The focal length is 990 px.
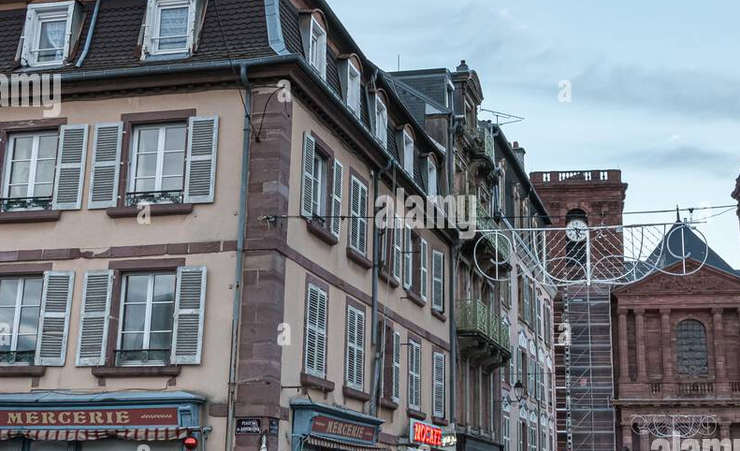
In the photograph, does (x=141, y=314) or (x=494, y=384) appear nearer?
(x=141, y=314)

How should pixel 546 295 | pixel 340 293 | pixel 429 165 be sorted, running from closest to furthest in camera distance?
1. pixel 340 293
2. pixel 429 165
3. pixel 546 295

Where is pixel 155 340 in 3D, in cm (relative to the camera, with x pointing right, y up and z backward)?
(-355, -191, -1669)

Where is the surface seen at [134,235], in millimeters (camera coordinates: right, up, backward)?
(-4027, -174, -17288)

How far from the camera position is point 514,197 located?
38.4 m

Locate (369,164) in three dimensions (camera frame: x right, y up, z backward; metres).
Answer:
(-0.01, 1.33, -21.65)

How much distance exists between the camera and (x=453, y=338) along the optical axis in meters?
26.7

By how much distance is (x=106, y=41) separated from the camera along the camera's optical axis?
1849cm

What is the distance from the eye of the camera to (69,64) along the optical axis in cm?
1850

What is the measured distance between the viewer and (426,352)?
80.9 ft

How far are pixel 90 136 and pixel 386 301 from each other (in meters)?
7.47

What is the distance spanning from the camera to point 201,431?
15749mm

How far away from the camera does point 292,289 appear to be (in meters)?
17.2

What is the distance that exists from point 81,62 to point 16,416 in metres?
6.36

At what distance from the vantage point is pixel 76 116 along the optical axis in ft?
59.8

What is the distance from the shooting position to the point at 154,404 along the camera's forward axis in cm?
1581

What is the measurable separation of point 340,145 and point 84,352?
642 cm

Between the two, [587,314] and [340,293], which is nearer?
[340,293]

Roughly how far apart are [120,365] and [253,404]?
100 inches

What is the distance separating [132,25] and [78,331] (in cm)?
564

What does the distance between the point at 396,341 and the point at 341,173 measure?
14.8ft

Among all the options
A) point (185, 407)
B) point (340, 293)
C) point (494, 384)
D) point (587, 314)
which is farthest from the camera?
point (587, 314)

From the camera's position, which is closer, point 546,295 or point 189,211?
point 189,211
